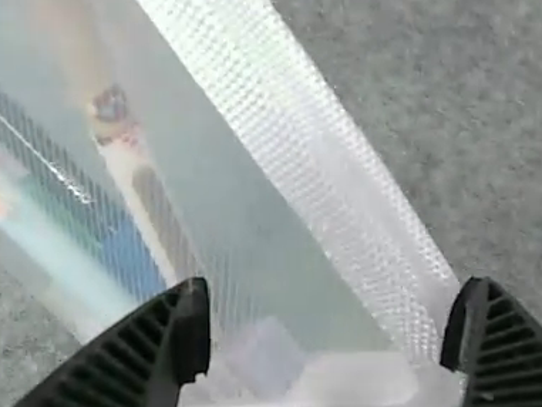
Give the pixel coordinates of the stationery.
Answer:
(83,188)

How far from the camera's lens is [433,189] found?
281 millimetres

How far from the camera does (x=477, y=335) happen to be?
0.113m

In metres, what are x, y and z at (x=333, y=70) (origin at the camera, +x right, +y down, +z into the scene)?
(0.033, -0.070, 0.340)

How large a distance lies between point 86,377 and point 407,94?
0.256 metres

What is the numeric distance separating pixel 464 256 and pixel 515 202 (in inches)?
1.50

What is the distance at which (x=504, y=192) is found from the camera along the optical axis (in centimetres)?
27.8

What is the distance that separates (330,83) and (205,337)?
0.228 m

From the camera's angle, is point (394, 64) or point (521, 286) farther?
point (394, 64)

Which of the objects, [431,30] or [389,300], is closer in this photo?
[389,300]

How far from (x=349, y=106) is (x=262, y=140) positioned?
206 mm

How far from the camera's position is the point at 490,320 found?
0.116 meters

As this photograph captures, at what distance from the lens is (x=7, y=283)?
25.6 centimetres

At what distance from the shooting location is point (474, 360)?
10.6cm

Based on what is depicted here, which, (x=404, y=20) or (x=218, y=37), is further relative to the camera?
(x=404, y=20)

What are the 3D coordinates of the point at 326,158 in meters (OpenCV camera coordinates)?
(0.011, -0.009, 0.123)

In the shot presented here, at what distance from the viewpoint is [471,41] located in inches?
13.82

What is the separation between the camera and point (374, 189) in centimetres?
13.0
